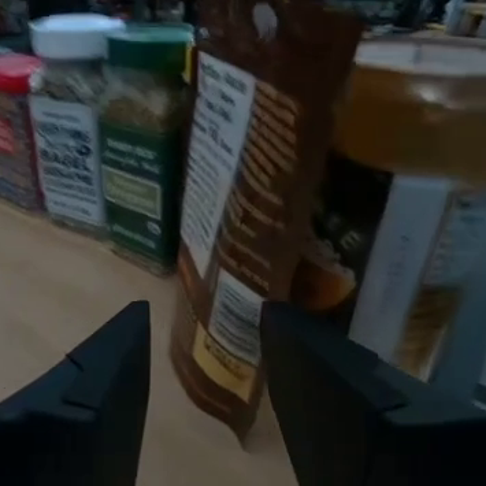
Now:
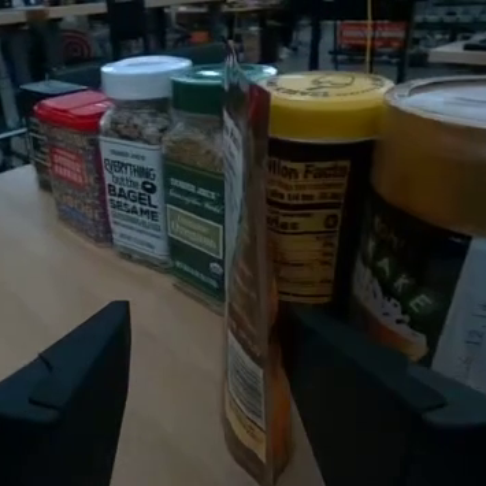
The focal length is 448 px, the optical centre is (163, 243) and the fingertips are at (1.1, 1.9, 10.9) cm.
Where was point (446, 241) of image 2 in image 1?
[372, 178]
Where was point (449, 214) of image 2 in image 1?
[378, 153]
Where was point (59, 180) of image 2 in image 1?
out of view
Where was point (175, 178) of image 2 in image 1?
[112, 139]
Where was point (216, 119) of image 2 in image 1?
[153, 77]
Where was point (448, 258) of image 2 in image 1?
[372, 194]
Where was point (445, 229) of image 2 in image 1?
[372, 167]
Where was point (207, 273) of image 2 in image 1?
[145, 234]
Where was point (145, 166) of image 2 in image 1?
[80, 128]
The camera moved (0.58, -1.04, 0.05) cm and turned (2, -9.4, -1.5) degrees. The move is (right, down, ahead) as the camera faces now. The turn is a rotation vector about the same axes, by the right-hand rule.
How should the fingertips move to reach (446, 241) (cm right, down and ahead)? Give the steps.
In image 1: (372, 178)
Lens distortion: small
Without the rotation = (372, 178) rotated by (-2, 9.4, 1.5) degrees = (470, 195)
Shift in y = 195 - 241 = -46 px
Pixels from centre = 195 - 243 = -48 px
Depth = (focal length * move down - pixels from centre * move ahead) / shift = (448 * (-1.04) - (-48) * 0.05) / (-46) = (-465.92 - (-2.4)) / (-46) = -463.52 / (-46) = 10.1 cm
Right of the camera = (x - centre x) * depth / focal length = (446 - 163) * 10.1 / 448 = 6.4 cm
Down from the camera = (y - centre y) * depth / focal length = (241 - 243) * 10.1 / 448 = 0.0 cm
Offset = (right, down, depth) - fingertips = (6.4, 0.0, 10.1) - (1.1, 1.9, 10.9) = (5.3, -1.9, -0.8) cm
Between the fingers? no
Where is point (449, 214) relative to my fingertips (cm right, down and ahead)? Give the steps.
In image 1: (378, 153)
Lens distortion: small
Without the rotation = (378, 153) rotated by (-2, 9.4, 1.5) degrees = (478, 168)
Shift in y = 168 - 214 = -46 px
Pixels from centre = 168 - 243 = -75 px
Depth = (focal length * move down - pixels from centre * move ahead) / shift = (448 * (-1.04) - (-75) * 0.05) / (-46) = (-465.92 - (-3.75)) / (-46) = -462.17 / (-46) = 10.0 cm
Right of the camera = (x - centre x) * depth / focal length = (449 - 163) * 10.0 / 448 = 6.4 cm
Down from the camera = (y - centre y) * depth / focal length = (214 - 243) * 10.0 / 448 = -0.6 cm
Offset = (right, down, depth) - fingertips = (6.4, -0.6, 10.0) - (1.1, 1.9, 10.9) = (5.3, -2.5, -0.9) cm
Between the fingers? no
